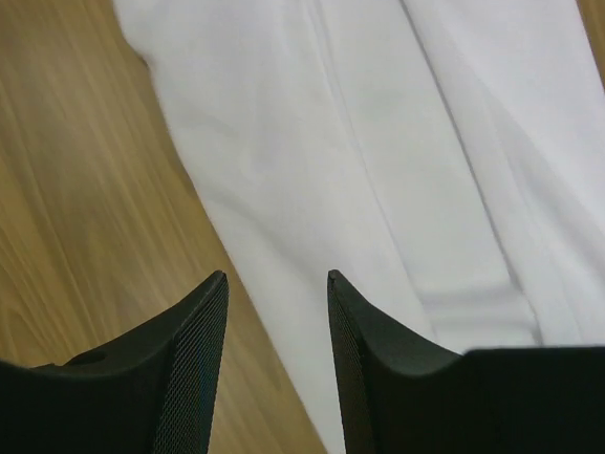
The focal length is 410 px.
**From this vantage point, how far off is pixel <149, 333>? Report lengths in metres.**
0.090 meters.

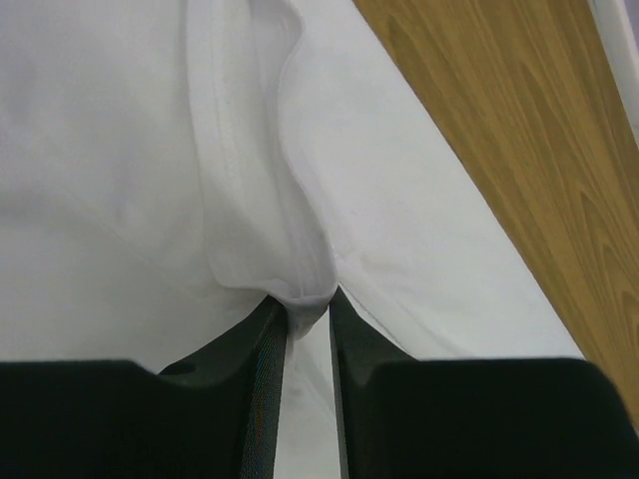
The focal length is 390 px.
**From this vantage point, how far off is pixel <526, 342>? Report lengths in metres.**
0.250 meters.

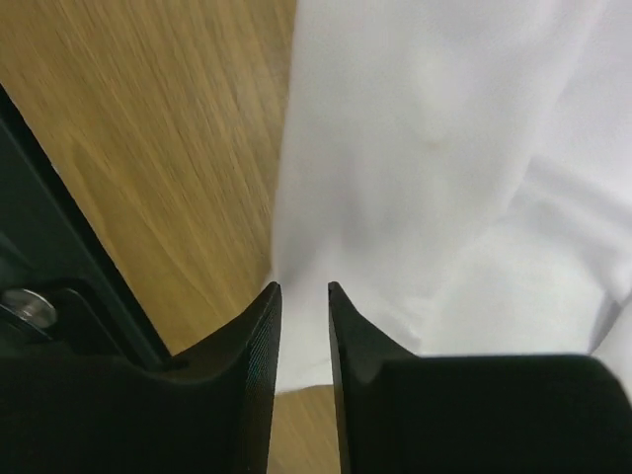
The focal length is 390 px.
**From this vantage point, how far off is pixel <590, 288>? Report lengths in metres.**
0.183 meters.

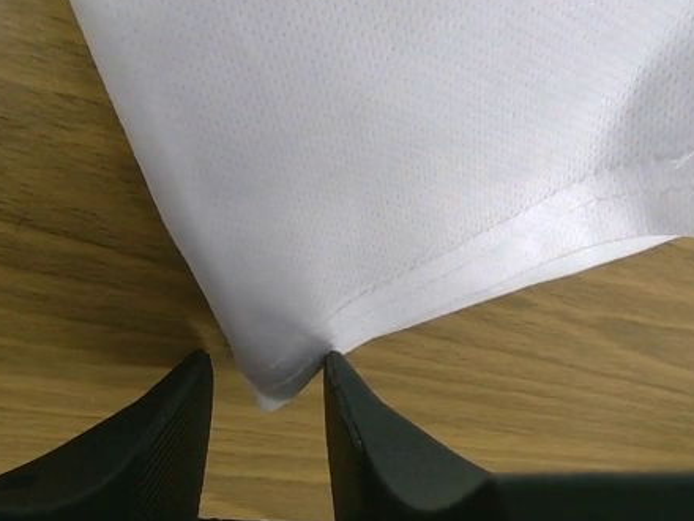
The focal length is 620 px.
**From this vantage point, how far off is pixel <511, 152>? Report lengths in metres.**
0.133 meters.

